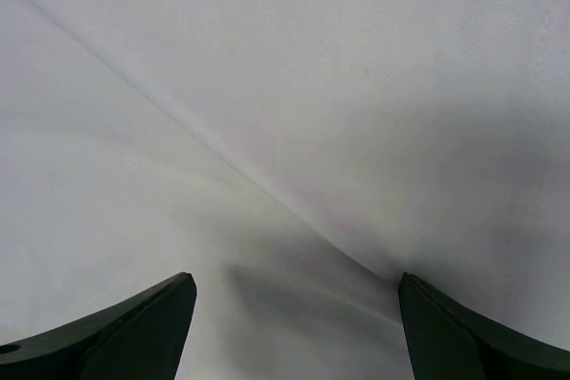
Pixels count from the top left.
am I lined up on the cloth at [296, 154] to within 0.7 inches
(yes/no) -> no
Quick check: fingertips to the cloth at [296, 154], along the approach axis, how far (inches)? -> 1.3
